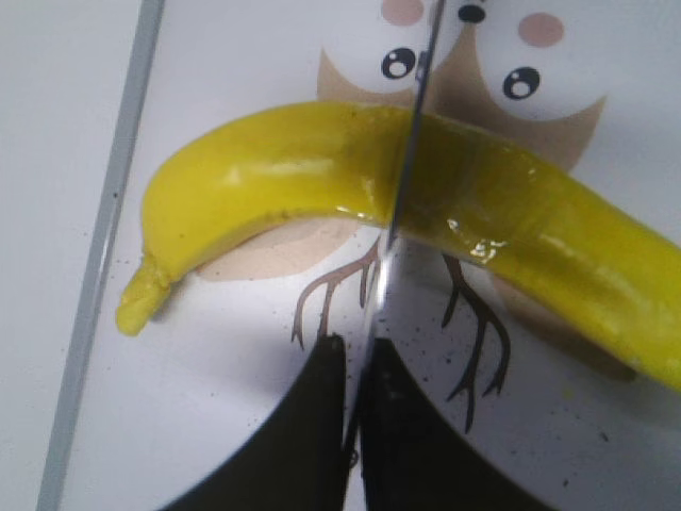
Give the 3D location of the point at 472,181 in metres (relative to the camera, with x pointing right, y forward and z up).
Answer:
(0.030, 0.122, 0.014)

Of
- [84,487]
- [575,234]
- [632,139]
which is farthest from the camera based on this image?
[84,487]

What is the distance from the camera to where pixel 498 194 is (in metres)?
0.122

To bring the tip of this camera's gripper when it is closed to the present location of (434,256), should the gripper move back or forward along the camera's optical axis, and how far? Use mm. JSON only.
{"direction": "forward", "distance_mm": 34}

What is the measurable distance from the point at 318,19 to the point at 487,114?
0.058 m

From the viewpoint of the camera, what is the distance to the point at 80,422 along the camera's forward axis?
17.1cm

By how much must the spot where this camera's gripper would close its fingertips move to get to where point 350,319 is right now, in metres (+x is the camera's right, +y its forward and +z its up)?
(0.000, 0.038, 0.008)

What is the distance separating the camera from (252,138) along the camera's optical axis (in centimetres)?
12.8

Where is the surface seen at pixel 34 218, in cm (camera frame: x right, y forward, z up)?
(-10.4, 17.6, 0.7)

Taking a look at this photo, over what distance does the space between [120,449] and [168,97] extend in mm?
114

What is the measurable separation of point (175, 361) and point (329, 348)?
7.6 cm

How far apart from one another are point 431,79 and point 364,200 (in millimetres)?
51

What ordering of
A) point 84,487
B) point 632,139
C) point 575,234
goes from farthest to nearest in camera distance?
1. point 84,487
2. point 632,139
3. point 575,234

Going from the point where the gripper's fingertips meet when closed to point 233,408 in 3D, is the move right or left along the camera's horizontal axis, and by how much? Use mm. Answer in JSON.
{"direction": "left", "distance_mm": 37}

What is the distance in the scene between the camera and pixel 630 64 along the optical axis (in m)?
0.148

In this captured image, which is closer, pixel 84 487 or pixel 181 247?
pixel 181 247

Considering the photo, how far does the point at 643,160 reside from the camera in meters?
0.148

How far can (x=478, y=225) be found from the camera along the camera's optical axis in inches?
4.84

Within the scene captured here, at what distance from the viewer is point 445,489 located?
6.5 centimetres

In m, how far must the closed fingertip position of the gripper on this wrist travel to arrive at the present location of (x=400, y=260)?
0.047

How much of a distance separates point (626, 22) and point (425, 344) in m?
0.107

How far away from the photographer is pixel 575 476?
0.499 feet

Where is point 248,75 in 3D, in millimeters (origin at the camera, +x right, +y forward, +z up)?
(-29, 161, 50)

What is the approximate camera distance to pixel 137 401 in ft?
0.551

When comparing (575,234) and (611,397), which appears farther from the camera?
(611,397)
